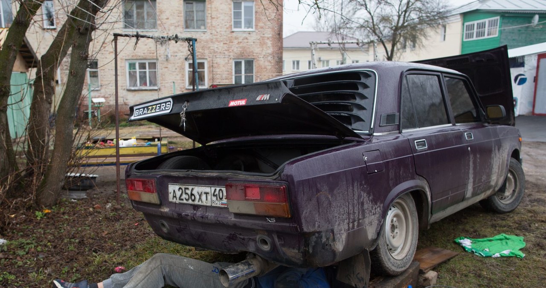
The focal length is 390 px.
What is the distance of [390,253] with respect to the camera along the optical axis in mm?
2816

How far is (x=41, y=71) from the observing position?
4941 mm

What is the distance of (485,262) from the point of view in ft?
10.9

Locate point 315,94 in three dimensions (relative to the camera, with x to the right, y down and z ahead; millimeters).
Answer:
(353, -413, 3213)

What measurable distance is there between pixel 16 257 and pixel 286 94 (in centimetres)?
316

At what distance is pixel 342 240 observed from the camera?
88.4 inches

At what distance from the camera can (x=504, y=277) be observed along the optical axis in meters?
3.04

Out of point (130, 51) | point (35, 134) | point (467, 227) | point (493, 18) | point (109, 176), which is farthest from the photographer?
point (493, 18)

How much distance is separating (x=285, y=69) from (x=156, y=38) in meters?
33.5

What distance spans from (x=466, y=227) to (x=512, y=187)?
1040 mm

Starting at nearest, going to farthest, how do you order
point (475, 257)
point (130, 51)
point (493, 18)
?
point (475, 257) → point (130, 51) → point (493, 18)

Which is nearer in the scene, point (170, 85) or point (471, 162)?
point (471, 162)

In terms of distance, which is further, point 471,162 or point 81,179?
point 81,179

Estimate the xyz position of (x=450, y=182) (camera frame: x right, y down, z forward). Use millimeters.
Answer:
(1521, 327, 3311)

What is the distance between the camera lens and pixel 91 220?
4.71 m

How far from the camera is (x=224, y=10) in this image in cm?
1936

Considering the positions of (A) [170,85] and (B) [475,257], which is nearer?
(B) [475,257]

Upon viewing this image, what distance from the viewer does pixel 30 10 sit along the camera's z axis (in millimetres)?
4613

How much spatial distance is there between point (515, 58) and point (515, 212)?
1228 cm

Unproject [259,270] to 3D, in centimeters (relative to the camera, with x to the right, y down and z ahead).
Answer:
(-8, 77, 235)

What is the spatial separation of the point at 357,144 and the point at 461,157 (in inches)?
58.1

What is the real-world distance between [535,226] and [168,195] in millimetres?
3901

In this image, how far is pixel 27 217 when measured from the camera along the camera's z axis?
4516 mm
